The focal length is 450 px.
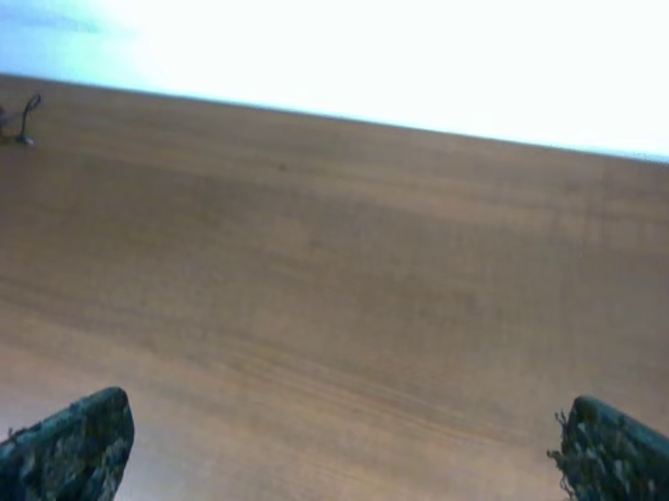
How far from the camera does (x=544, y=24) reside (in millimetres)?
491

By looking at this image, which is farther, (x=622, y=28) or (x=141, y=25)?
(x=141, y=25)

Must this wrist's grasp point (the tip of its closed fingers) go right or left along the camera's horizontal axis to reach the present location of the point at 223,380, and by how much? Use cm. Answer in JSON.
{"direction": "left", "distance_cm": 13.9}

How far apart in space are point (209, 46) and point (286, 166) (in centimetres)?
21.5

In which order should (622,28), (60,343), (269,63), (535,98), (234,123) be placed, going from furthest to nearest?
(234,123) → (269,63) → (60,343) → (535,98) → (622,28)

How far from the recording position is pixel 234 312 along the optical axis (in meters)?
0.597

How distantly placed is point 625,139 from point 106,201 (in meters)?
0.767

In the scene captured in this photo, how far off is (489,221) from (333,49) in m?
0.317

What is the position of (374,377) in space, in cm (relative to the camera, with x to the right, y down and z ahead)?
(4.7, 14.9, 52.8)

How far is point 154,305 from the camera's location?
62.2 cm

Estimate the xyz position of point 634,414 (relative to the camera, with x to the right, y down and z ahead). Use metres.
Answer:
(0.320, 0.174, 0.465)

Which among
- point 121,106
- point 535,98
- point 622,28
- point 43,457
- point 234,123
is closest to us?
point 43,457

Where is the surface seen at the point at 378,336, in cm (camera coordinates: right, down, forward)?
(5.4, 10.4, 55.0)

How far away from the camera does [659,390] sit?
47.0cm

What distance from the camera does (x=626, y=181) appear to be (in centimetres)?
58.8

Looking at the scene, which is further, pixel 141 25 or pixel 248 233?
pixel 141 25

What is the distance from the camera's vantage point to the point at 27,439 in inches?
2.78

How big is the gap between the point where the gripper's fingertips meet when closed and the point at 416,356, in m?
0.455

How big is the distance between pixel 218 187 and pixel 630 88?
1.866 ft

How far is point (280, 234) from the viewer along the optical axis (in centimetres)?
64.0

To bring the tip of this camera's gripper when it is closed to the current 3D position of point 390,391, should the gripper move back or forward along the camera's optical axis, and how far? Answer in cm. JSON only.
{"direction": "forward", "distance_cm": 42.4}

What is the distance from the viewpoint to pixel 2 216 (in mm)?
742

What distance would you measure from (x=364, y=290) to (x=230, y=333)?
0.590 feet

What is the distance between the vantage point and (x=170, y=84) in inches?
31.62

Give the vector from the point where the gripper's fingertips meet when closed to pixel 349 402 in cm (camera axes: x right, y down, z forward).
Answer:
(1.3, 14.1, 42.6)

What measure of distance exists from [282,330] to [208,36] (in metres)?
0.445

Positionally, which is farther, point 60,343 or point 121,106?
point 121,106
